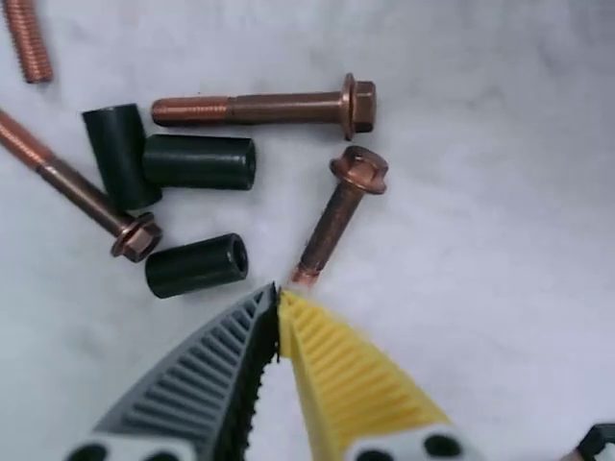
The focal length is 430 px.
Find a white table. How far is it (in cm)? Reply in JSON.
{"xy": [500, 173], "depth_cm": 14.9}
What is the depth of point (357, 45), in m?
0.14
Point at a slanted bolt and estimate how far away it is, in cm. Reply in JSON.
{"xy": [82, 192], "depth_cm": 15.1}
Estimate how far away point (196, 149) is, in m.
0.14
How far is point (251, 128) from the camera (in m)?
0.15
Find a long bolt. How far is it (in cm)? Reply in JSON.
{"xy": [255, 108], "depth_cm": 13.4}
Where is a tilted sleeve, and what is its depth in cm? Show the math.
Pixel: (120, 154)
Edges: (108, 107), (137, 209)
Apparent size = √((137 − 108)² + (209 − 107)²) = 106 px
Real size ≈ 3.3 cm
Distance = focal length × real size ÷ apparent size = 430 × 3.3 ÷ 106 = 13.4 cm
